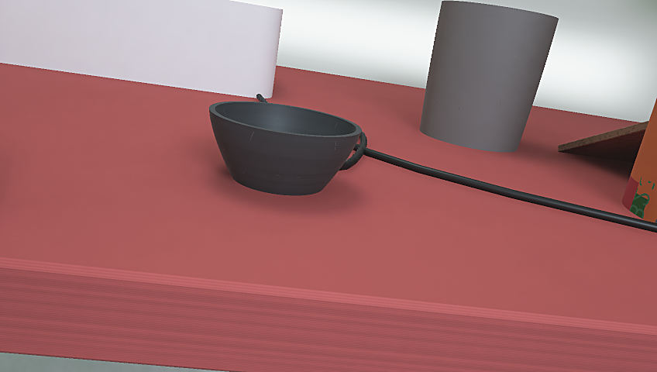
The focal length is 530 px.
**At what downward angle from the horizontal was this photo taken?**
17 deg.

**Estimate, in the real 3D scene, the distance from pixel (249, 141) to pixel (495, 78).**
9.3 inches.

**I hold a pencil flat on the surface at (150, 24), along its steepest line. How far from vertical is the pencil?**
0 deg.

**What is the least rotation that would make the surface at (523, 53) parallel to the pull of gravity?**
1 deg.

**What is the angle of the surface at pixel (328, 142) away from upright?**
11 deg.

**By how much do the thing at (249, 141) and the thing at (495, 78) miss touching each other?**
6.4 inches.

